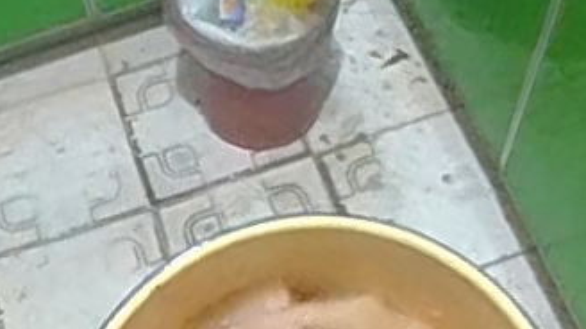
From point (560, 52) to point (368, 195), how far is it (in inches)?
13.55

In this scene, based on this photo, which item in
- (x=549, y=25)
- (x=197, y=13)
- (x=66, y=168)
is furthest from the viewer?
(x=66, y=168)

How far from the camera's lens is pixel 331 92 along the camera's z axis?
1.486 meters

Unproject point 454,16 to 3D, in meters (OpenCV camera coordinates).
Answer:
(0.226, -0.206, 1.434)

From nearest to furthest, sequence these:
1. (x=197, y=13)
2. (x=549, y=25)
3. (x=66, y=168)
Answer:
(x=549, y=25) → (x=197, y=13) → (x=66, y=168)

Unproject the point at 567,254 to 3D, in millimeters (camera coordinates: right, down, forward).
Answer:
(388, 127, 1474)

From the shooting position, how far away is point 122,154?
4.749 ft

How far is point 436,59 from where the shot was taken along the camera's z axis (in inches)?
58.88

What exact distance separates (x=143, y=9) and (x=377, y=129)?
39.4cm

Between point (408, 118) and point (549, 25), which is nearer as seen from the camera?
point (549, 25)

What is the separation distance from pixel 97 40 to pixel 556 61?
2.212ft

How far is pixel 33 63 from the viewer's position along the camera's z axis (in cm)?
151.6

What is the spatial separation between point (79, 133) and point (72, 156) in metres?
0.039

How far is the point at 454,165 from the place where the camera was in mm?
1421

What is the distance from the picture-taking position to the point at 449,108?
57.92 inches

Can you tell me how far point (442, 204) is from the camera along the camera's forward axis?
4.609 ft

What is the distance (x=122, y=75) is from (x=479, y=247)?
0.572m

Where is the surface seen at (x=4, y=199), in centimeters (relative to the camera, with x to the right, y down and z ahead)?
(-40.3, 4.9, 142.1)

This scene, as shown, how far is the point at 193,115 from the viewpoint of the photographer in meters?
1.480

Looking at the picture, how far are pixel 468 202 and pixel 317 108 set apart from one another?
10.17 inches

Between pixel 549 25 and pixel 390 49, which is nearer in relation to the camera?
pixel 549 25

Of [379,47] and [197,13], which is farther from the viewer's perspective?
[379,47]

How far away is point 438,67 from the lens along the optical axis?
1.493m
